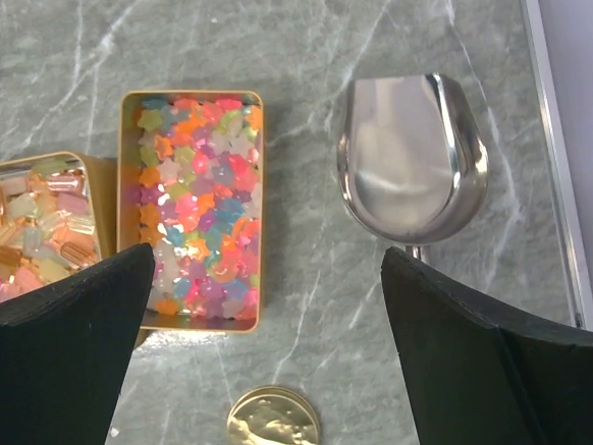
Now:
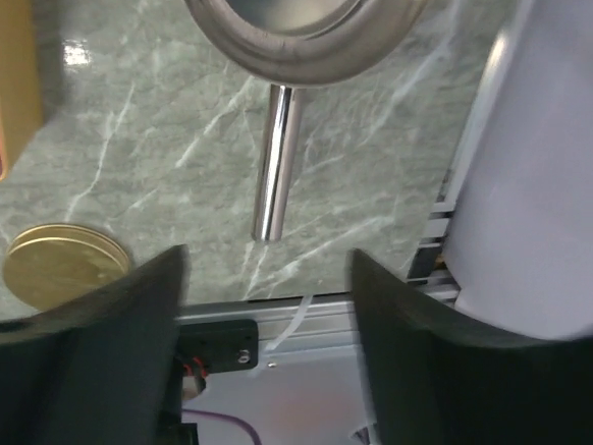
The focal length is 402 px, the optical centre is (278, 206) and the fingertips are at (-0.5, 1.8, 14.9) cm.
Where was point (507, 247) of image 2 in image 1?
out of view
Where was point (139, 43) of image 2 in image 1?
[322, 246]
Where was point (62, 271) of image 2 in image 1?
[269, 430]
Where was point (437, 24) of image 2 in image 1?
[505, 201]
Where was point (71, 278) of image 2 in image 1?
[276, 437]
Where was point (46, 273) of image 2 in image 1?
[257, 433]
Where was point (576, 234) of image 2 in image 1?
out of view
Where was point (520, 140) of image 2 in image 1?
out of view
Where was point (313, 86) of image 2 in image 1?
[433, 242]
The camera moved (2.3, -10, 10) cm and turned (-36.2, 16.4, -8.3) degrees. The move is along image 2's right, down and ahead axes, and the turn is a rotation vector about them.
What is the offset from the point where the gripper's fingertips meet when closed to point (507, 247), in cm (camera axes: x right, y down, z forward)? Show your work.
In image 1: out of view, so can't triangulate
Depth by eye: about 30.8 cm
Right of the camera: about 17.7 cm
Down from the camera: about 3.2 cm
From the fingertips = (right, down, depth) - fingertips = (17.7, 3.2, 30.8) - (-0.5, 1.8, 14.9) = (18.2, 1.4, 15.9) cm
Would the fingertips close on that exact spot? no
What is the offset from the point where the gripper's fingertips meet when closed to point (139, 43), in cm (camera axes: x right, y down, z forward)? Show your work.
In image 1: (322, 246)
Lens distortion: small
With the camera's turn undone = (322, 246) rotated by (36.2, -16.4, 8.3) degrees = (214, -35)
Shift in y = -35 - 43 = -78 px
Pixels from centre = -35 - 206 = -241 px
Depth = (focal length * move down - pixels from centre * move ahead) / shift = (402 * (-10) - (-241) * 10) / (-78) = (-4020 - (-2410)) / (-78) = -1610 / (-78) = 20.6 cm
Right of the camera: about -7.2 cm
Down from the camera: about -8.5 cm
From the fingertips = (right, down, depth) - fingertips = (-7.2, -8.5, 20.6) - (-0.5, 1.8, 14.9) = (-6.7, -10.3, 5.7) cm
Would the fingertips close on that exact spot? no
